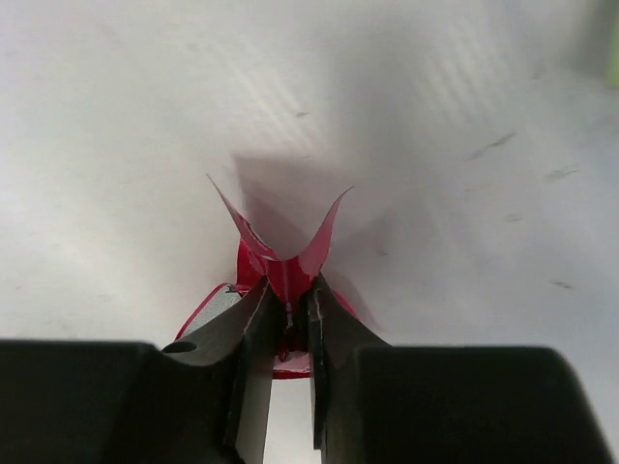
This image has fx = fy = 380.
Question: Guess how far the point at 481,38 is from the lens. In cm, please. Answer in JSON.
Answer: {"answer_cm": 11.2}

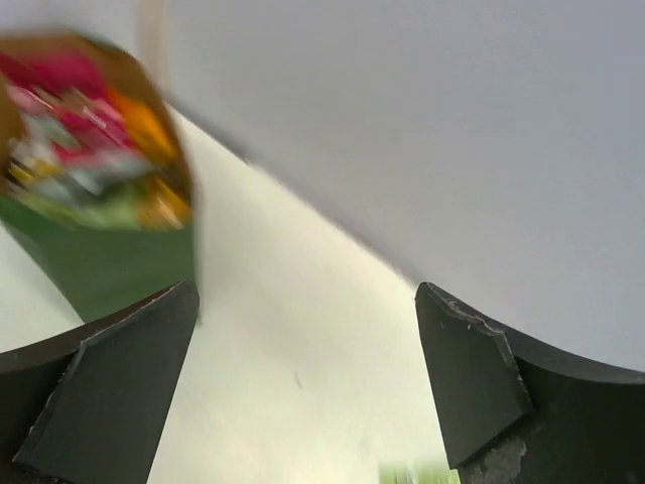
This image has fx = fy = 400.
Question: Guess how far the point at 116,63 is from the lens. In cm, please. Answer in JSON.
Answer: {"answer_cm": 33.0}

